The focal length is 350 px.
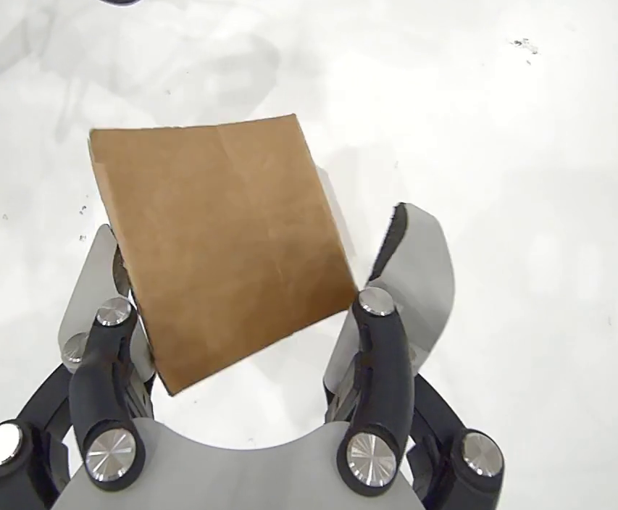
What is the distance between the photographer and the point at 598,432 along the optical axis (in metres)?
0.210

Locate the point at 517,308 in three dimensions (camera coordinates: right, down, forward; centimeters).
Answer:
(11.3, 3.0, 20.9)

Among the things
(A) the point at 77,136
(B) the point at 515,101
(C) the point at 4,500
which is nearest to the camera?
(C) the point at 4,500

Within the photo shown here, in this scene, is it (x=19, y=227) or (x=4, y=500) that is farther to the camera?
(x=19, y=227)

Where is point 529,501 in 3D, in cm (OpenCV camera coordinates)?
(12.3, 13.9, 21.5)

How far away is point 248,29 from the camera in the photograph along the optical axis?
0.209 metres

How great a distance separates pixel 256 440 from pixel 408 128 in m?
0.214

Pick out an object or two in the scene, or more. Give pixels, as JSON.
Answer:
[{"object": "flat brown panel", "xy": [224, 238]}]

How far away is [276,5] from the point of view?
0.207m

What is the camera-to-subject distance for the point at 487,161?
205mm

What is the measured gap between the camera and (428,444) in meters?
0.082

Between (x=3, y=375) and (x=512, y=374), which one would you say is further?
(x=3, y=375)

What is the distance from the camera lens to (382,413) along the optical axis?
6.9cm

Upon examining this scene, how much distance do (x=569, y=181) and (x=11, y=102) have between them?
387 mm

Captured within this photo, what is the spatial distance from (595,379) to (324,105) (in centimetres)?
21.8

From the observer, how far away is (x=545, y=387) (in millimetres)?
211

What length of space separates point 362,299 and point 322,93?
0.537 ft

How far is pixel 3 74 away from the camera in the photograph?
8.90 inches
